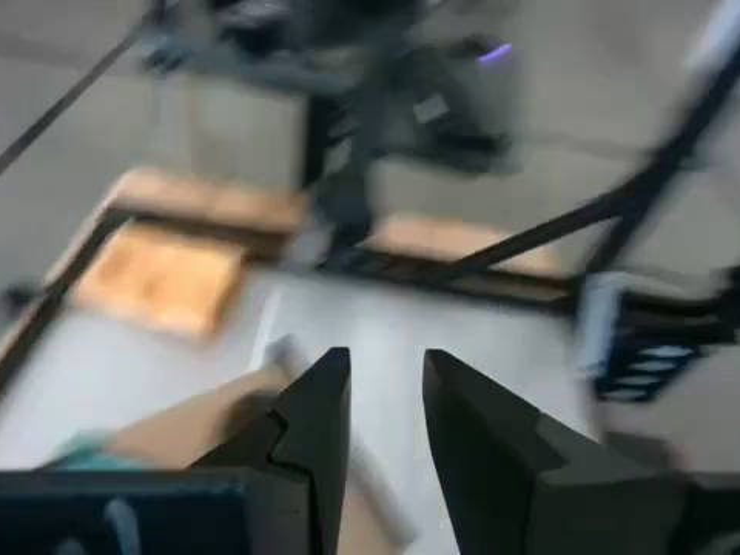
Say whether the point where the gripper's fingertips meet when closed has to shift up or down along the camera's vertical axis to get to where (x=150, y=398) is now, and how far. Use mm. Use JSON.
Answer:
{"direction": "down", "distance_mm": 121}

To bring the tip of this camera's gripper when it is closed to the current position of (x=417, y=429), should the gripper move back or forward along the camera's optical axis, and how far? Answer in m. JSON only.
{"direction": "forward", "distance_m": 0.499}

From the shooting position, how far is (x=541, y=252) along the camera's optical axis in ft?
2.786

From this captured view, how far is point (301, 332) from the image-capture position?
67.1 cm

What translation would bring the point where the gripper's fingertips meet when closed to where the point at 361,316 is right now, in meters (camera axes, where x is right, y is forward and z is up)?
(-0.017, 0.599, -0.035)

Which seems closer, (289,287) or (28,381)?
(28,381)

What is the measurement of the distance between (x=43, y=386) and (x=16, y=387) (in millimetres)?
30

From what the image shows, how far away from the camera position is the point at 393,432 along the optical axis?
60.0 centimetres

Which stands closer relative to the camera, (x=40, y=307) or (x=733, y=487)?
(x=733, y=487)

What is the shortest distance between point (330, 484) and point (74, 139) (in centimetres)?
256.5

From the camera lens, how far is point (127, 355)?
0.598 m

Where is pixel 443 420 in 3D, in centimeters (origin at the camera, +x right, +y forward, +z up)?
(1.3, 9.1, -2.6)

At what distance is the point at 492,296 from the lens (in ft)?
2.541

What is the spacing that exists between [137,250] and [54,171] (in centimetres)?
170.7

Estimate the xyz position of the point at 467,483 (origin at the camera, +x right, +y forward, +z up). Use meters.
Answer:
(0.015, 0.080, -0.033)

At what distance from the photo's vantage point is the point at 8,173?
6.447 feet

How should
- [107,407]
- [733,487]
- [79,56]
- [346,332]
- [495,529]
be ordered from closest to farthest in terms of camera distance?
[733,487] → [495,529] → [107,407] → [346,332] → [79,56]

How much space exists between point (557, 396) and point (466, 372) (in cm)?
64.6

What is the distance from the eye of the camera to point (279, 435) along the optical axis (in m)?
0.066

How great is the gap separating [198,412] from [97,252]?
399 mm

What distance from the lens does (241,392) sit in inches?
17.18

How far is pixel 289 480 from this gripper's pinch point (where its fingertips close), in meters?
0.064

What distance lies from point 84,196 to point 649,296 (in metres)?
2.011

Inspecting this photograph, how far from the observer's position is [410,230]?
0.827m

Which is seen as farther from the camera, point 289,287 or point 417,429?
point 289,287

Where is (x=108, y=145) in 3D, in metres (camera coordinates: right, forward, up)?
(-1.183, 2.191, 0.597)

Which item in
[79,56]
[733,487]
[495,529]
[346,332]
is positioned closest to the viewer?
[733,487]
